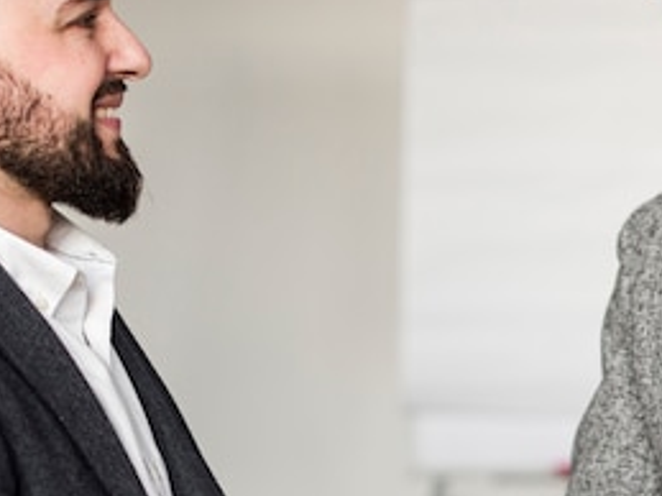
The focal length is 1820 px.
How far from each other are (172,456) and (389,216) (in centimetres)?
339

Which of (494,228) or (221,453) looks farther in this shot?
(221,453)

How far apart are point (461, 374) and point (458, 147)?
56 cm

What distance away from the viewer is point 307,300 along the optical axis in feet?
17.3

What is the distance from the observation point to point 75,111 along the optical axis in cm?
184

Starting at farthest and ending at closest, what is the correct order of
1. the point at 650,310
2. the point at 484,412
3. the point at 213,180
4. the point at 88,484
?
the point at 213,180, the point at 484,412, the point at 650,310, the point at 88,484

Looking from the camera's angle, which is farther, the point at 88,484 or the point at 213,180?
the point at 213,180

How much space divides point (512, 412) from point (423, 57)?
0.89 m

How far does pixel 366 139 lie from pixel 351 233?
0.28 metres

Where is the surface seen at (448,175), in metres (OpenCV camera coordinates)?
(0.29, -0.18, 4.47)

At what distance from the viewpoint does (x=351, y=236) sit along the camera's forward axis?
5.27 metres

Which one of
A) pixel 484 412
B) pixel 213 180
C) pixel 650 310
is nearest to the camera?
pixel 650 310

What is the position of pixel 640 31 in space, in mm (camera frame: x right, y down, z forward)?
(752, -526, 4414)

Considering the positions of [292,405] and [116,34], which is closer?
[116,34]

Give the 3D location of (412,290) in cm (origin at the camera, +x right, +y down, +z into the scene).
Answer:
(20, 10, 443)

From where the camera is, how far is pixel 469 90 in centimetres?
445

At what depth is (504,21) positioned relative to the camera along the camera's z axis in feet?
14.5

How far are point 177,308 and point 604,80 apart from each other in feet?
4.82

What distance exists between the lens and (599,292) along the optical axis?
176 inches

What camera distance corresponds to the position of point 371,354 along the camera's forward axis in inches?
209

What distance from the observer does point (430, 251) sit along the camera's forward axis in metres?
4.45

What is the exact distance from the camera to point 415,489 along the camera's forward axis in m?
5.33

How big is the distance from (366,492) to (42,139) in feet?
11.8
